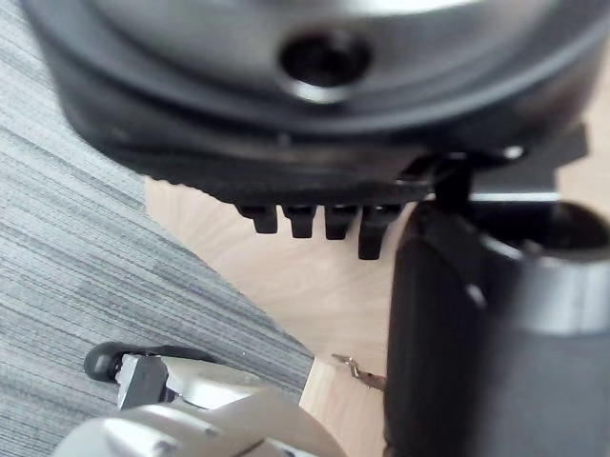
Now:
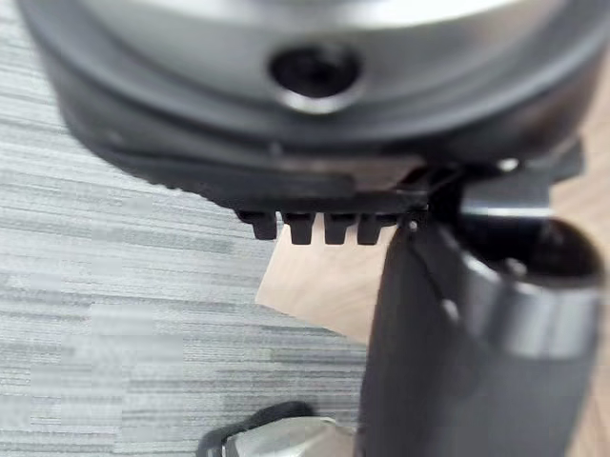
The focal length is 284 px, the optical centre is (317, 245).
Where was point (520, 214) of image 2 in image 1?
moved
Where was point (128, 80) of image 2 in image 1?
moved
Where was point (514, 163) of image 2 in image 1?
moved
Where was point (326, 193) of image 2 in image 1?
on the gripper
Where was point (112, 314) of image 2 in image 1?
[11, 154]
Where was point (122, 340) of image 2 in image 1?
[7, 181]
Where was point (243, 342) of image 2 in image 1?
[133, 242]
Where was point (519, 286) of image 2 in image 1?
moved
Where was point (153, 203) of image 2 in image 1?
hidden
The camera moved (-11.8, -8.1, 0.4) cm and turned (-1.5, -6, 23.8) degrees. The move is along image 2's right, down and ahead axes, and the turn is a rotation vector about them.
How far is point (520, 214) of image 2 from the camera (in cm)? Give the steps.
Match in image 1: it moved, so can't triangulate
Depth by eye ≈ 5.3 cm
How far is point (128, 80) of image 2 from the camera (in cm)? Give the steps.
Match in image 1: it moved, so can't triangulate
Depth by eye ≈ 4.4 cm
